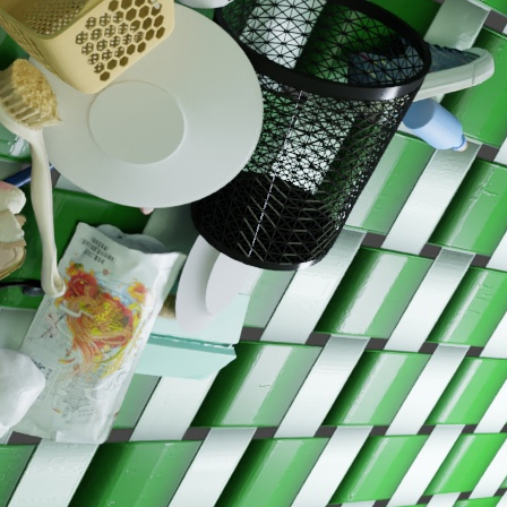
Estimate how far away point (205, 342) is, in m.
1.245
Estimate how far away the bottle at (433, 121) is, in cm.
135.3
